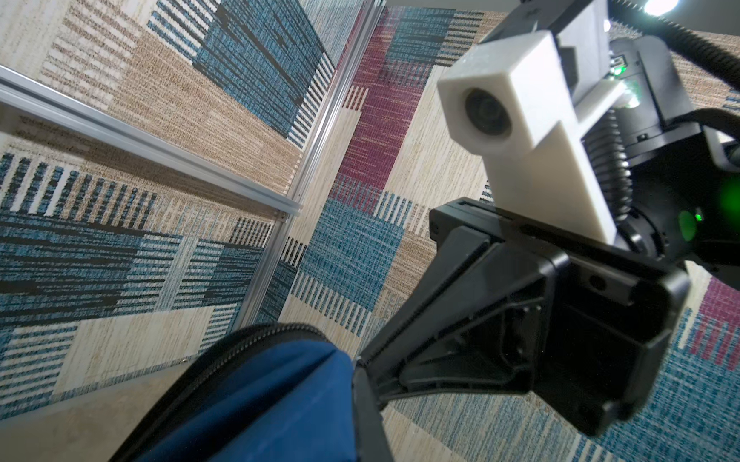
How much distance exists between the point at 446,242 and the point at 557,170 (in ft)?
0.174

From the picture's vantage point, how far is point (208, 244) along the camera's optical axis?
56.9cm

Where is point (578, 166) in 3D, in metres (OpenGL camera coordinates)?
(0.073, 0.021, -0.106)

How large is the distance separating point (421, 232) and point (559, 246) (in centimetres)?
51.0

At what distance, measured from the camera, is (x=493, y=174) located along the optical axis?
0.142 m

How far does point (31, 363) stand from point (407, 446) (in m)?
0.634

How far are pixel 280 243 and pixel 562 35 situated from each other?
0.720 m

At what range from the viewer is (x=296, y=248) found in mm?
734

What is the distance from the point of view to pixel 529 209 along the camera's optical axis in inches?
5.45

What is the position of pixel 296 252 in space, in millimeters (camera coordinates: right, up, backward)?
(-195, -51, -733)

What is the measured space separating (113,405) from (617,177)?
64.6 centimetres

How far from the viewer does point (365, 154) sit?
27.75 inches

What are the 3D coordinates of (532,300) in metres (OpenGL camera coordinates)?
(0.062, -0.025, -0.117)

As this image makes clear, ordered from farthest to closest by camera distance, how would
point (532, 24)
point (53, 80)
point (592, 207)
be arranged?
point (53, 80) > point (592, 207) > point (532, 24)

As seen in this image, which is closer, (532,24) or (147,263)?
(532,24)

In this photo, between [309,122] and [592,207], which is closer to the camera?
[592,207]

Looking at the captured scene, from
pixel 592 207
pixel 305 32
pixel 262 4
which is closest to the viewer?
pixel 592 207

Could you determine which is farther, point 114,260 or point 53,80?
point 114,260

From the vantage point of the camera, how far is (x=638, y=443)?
0.498 m

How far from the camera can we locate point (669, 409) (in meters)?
0.492

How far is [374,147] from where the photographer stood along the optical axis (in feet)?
2.298

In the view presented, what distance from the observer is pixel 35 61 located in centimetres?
27.0

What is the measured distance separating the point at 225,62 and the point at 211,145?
0.131m
